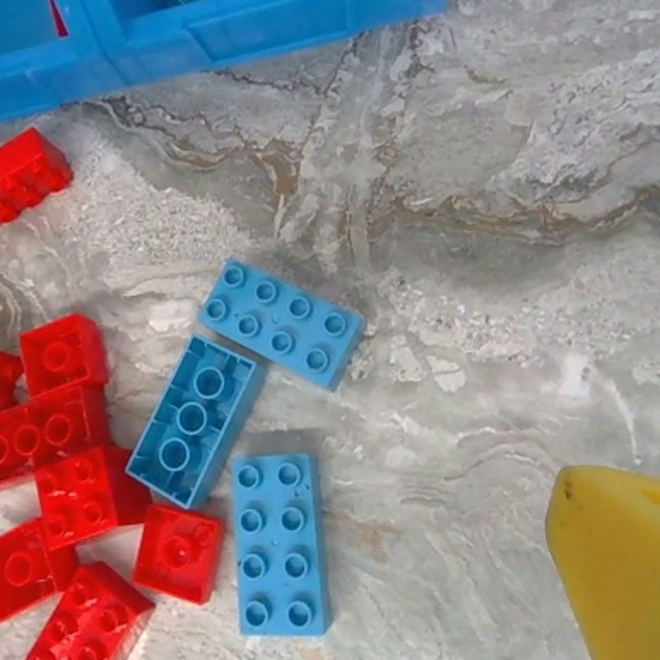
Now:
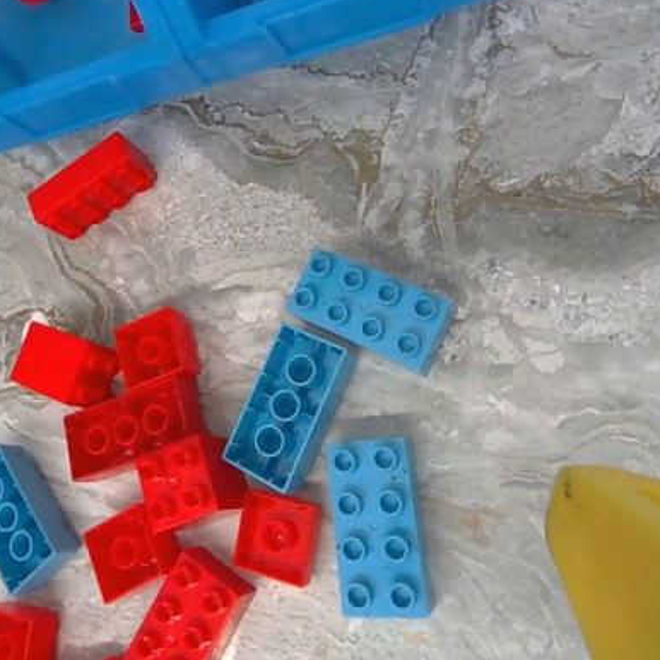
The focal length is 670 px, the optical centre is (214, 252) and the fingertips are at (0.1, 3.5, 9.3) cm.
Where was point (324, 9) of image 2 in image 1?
[249, 16]
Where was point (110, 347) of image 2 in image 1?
[13, 354]
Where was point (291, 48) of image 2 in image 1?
[215, 54]
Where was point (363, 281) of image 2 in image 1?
[275, 294]
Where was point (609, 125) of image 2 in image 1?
[517, 151]
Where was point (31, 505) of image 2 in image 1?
out of view
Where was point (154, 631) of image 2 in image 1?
[48, 651]
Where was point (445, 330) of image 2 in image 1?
[354, 346]
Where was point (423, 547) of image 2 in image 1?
[323, 564]
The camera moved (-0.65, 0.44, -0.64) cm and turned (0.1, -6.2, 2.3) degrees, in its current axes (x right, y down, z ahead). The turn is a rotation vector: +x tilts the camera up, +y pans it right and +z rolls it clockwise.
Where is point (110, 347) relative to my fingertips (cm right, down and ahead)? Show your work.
In image 1: (13, 354)
Lens distortion: small, but the parallax is too slight for a reliable depth
Estimated depth ≈ 33.7 cm
Right of the camera = (x - centre x) · depth / focal length = (110 - 214) · 33.7 / 670 = -5.2 cm
Down from the camera = (y - centre y) · depth / focal length = (347 - 252) · 33.7 / 670 = 4.8 cm
From the fingertips = (right, down, depth) - fingertips = (-5.2, 4.8, 33.7) - (0.1, 3.5, 9.3) = (-5.3, 1.3, 24.4) cm
Between the fingers? no
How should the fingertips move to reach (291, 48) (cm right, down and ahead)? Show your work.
In image 1: (215, 54)
Lens distortion: small, but the parallax is too slight for a reliable depth
Estimated depth ≈ 32.1 cm
Right of the camera = (x - centre x) · depth / focal length = (291 - 214) · 32.1 / 670 = 3.7 cm
Down from the camera = (y - centre y) · depth / focal length = (48 - 252) · 32.1 / 670 = -9.8 cm
From the fingertips = (right, down, depth) - fingertips = (3.7, -9.8, 32.1) - (0.1, 3.5, 9.3) = (3.6, -13.3, 22.8) cm
Between the fingers? no
